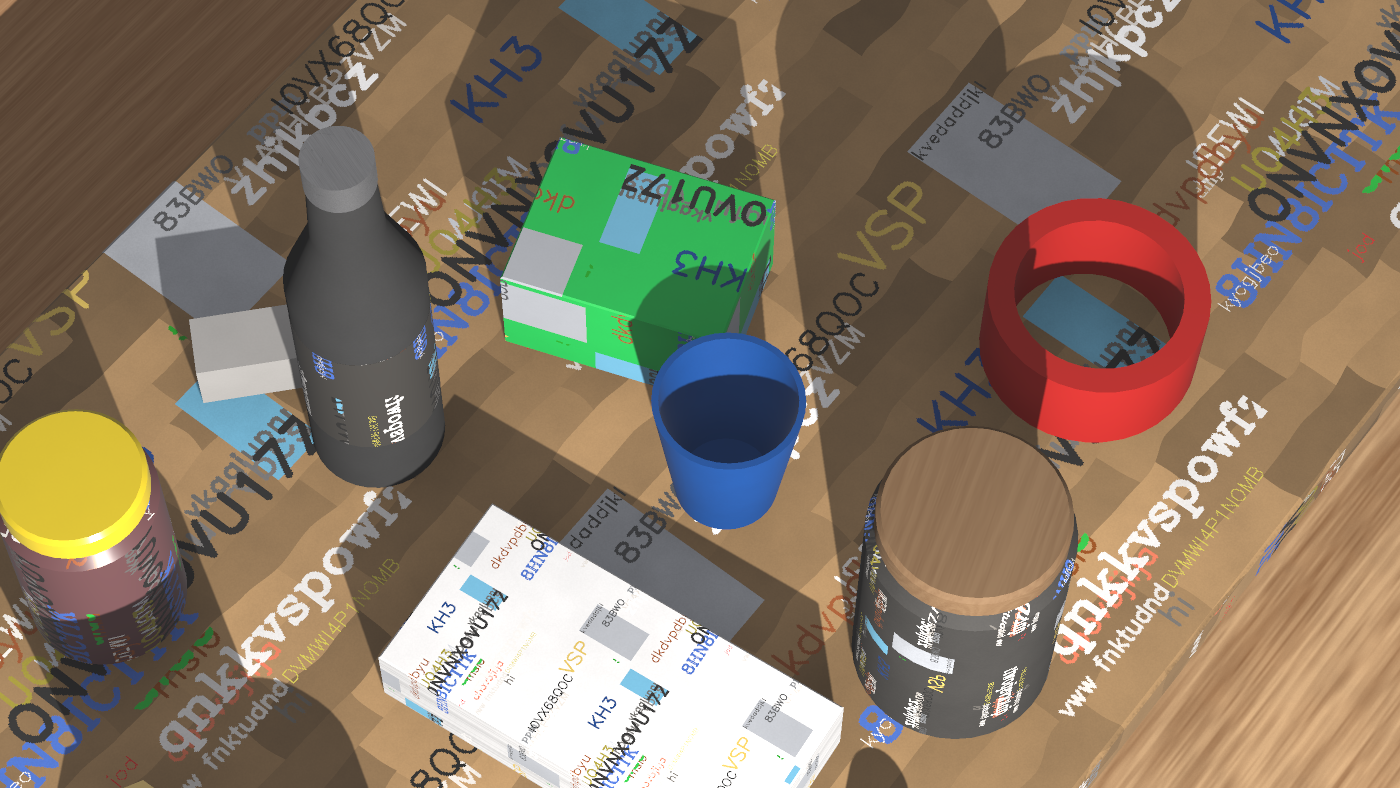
[request] How far away does the block near (244, 353) sit from the point where this was shot?
[reply] 1.58m
[request] If you measured straight from the cup near (727, 422) to the jar near (90, 537) with a ruler, what would you get?
[reply] 0.30m
[request] What's the depth of the cup near (727, 422) in this frame?
[reply] 1.58m
[request] Where along the depth axis is the jar near (90, 537), counting from the camera?
[reply] 1.44m
[request] Depth reading at point (947, 441)?
[reply] 1.44m
